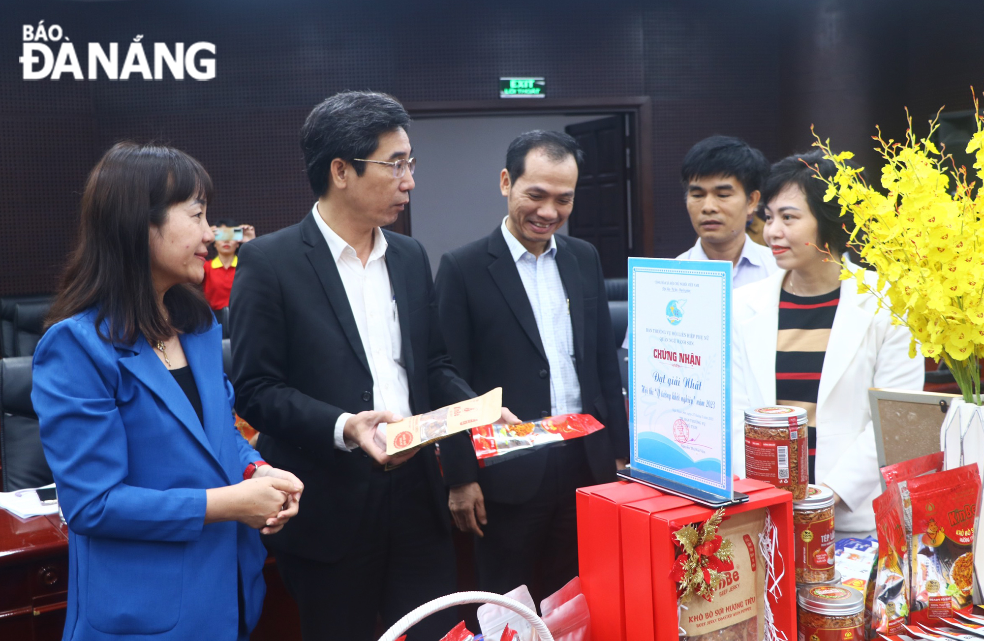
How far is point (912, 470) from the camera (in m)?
1.308
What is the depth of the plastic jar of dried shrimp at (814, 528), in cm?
117.4
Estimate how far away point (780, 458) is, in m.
1.158
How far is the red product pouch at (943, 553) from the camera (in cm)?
124.1
